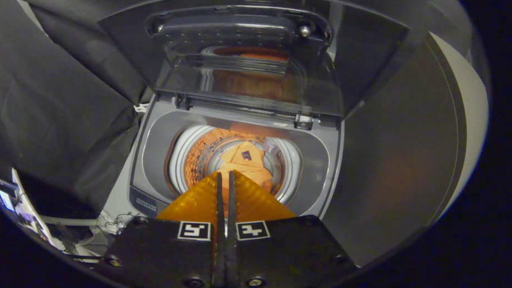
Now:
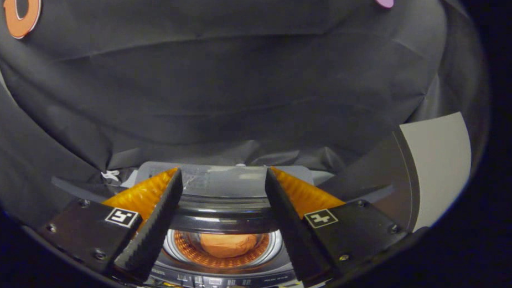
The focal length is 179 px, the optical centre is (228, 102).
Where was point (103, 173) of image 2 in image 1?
[136, 106]
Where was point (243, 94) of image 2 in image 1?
hidden
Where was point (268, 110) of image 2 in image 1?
hidden
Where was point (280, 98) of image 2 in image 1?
hidden
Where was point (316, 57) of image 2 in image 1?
out of view
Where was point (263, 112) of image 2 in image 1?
hidden
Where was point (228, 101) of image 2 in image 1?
hidden
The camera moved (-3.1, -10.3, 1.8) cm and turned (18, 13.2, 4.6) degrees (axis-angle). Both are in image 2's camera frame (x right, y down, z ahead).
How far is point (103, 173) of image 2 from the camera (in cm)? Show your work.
Match in image 1: (136, 106)
Lens distortion: too large to triangulate
Depth by eye ≈ 75.7 cm
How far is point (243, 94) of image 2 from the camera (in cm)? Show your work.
Match in image 1: hidden, so can't triangulate
Depth by eye ≈ 50.5 cm
